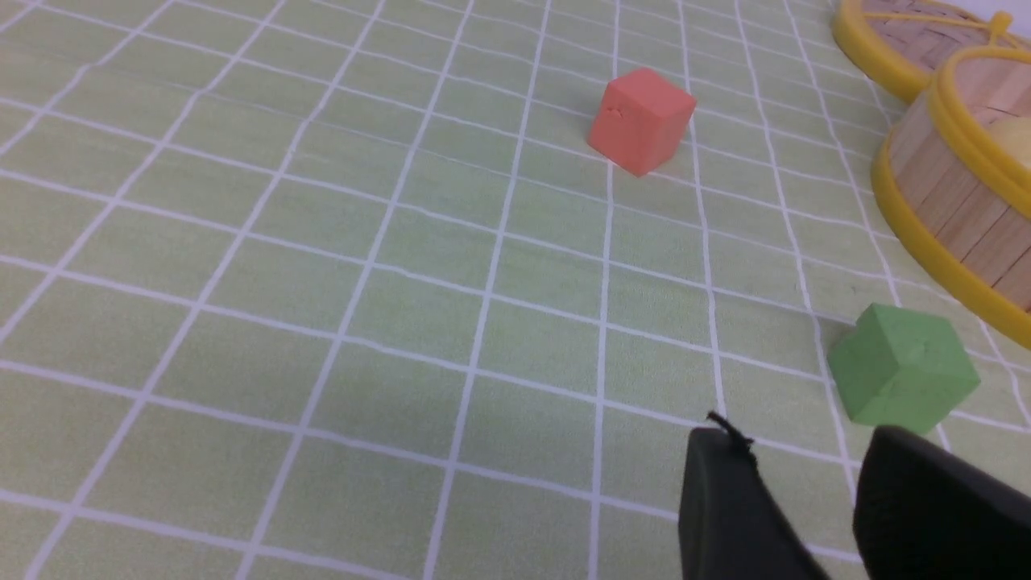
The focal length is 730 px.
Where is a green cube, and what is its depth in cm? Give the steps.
Position in the image: (902, 373)
Edges: (847, 414), (950, 323)
Apparent size = √((950 - 847)² + (414 - 323)²) = 137 px
True size ≈ 5.4 cm
Depth = focal length · true size / apparent size = 730 · 5.4 / 137 = 28.8 cm
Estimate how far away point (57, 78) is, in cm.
31.3
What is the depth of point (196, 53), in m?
0.350
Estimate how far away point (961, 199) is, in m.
0.357
